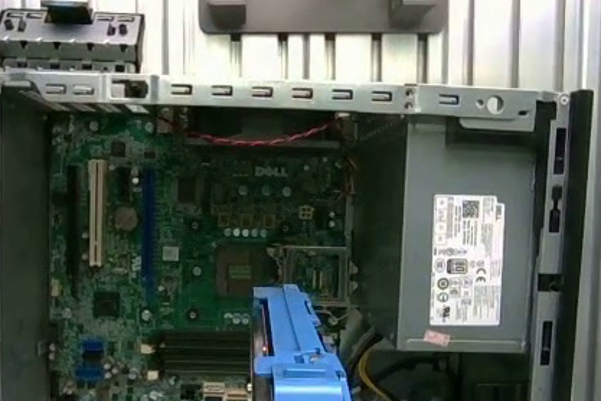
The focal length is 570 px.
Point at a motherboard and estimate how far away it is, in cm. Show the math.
Position in the image: (170, 219)
Edge pixels: (50, 260), (350, 264)
Span in the image = √((350 − 50)² + (264 − 260)²) = 300 px
Actual span ≈ 24.5 cm
Distance from the camera = focal length × actual span / span in the image = 570 × 24.5 / 300 = 46.5 cm
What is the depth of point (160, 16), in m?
0.475
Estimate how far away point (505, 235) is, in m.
0.335
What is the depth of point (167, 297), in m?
0.475
